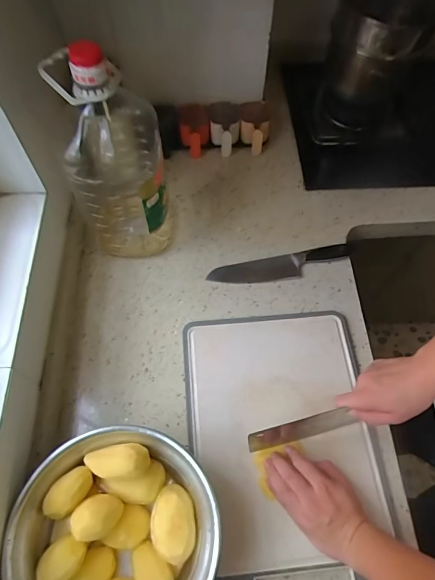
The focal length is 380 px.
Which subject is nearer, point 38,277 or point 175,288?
point 38,277

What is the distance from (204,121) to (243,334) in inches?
19.95

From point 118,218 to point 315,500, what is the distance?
1.699 ft

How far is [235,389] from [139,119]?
465 mm

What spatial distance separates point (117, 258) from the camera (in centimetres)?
74.6

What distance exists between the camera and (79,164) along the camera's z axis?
55.8cm

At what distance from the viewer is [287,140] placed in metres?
0.910

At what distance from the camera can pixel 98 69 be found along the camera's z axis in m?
0.490

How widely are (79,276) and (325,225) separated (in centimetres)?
49.7

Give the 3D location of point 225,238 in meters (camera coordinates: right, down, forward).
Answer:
(0.017, -0.104, 0.781)

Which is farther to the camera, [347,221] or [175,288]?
[347,221]

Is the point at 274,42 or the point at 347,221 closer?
the point at 347,221

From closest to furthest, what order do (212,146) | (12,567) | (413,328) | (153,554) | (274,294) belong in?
(12,567) < (153,554) < (274,294) < (212,146) < (413,328)

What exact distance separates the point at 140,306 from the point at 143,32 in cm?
58.2

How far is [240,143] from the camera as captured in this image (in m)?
0.885

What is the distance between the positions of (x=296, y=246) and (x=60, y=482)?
56.5cm

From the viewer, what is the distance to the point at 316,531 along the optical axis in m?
0.493

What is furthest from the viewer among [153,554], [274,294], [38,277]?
[274,294]

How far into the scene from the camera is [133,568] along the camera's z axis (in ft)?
1.577

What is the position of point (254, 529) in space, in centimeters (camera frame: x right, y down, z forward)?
(5.3, 33.8, 52.8)

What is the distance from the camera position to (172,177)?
2.796ft

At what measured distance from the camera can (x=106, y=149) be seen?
1.791 feet

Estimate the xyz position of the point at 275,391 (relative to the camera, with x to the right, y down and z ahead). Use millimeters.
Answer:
(94, 163, 613)
